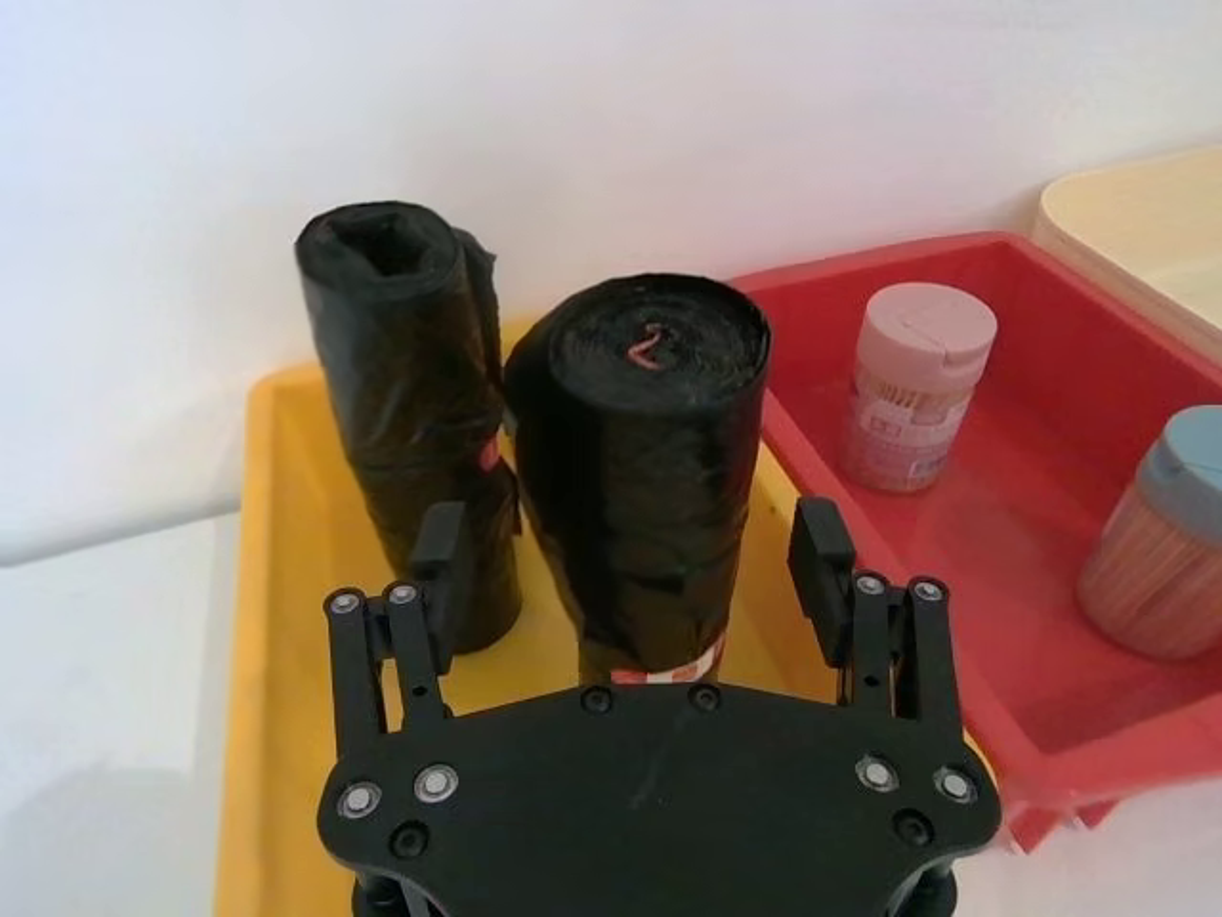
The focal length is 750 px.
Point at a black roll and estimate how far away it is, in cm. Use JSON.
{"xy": [634, 386], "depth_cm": 14.4}
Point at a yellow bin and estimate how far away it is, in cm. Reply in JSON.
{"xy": [308, 533], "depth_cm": 30.1}
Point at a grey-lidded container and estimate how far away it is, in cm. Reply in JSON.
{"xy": [1152, 577], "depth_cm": 26.7}
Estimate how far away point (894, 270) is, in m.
0.381
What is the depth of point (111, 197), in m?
0.246
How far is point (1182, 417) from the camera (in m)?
0.255
